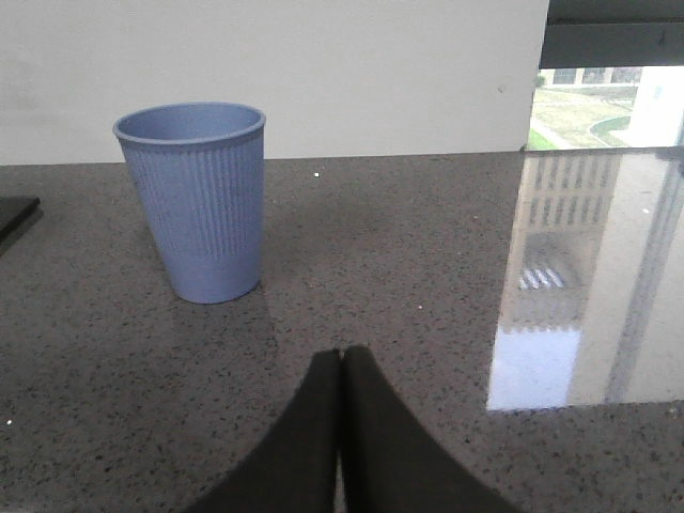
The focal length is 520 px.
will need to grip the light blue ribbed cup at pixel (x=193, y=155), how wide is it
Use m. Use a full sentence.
A gripper closing on the light blue ribbed cup at pixel (x=193, y=155) needs an opening of about 0.065m.
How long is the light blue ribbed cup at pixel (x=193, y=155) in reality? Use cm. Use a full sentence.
The real-world length of the light blue ribbed cup at pixel (x=193, y=155) comes to approximately 12.1cm.
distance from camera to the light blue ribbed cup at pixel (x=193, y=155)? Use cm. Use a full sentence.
Measured from the camera, the light blue ribbed cup at pixel (x=193, y=155) is 26.1cm away.
